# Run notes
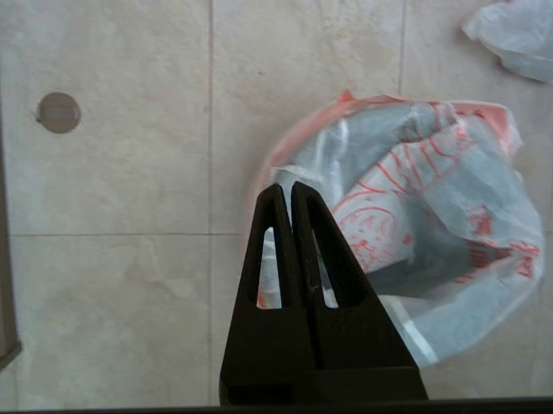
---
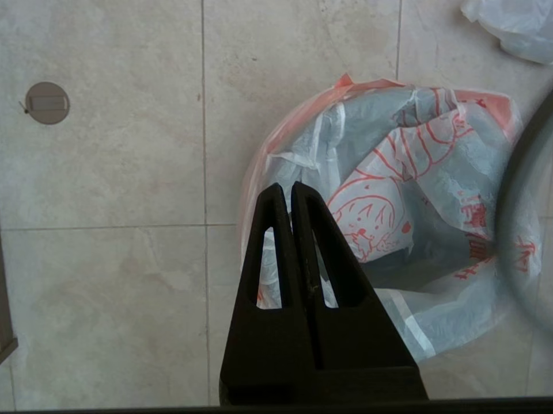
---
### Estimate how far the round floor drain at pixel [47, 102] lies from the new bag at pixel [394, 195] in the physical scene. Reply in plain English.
Going straight from the new bag at pixel [394, 195] to the round floor drain at pixel [47, 102] covers 19.4 in.

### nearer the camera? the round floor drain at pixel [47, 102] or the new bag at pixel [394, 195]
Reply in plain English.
Between the new bag at pixel [394, 195] and the round floor drain at pixel [47, 102], the nearer to the camera turns out to be the new bag.

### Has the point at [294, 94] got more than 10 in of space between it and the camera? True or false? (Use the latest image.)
True.

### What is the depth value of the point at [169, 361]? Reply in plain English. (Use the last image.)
The point at [169, 361] is at a depth of 24.1 in.

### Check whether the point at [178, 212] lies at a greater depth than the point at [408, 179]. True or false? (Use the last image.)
True.

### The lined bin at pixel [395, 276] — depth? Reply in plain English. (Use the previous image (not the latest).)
Looking through the camera, the lined bin at pixel [395, 276] is about 17.4 in away.

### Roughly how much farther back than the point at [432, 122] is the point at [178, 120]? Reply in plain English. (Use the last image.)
Depth-wise, the point at [178, 120] exceeds the point at [432, 122] by 9.2 in.

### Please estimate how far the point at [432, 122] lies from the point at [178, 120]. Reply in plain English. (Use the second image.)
The point at [178, 120] lies at a distance from the point at [432, 122] of about 14.7 in.

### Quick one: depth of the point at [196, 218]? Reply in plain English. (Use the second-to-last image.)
The picture puts the point at [196, 218] at a depth of 23.5 in.

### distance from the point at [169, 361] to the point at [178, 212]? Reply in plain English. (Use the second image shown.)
Straight-line distance, the point at [169, 361] to the point at [178, 212]: 9.9 in.

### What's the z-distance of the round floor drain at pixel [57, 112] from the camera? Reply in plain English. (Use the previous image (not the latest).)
Measured from the camera, the round floor drain at pixel [57, 112] is 21.3 in away.

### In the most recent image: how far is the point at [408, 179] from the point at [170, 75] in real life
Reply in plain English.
A straight line from the point at [170, 75] to the point at [408, 179] would be 15.0 in long.

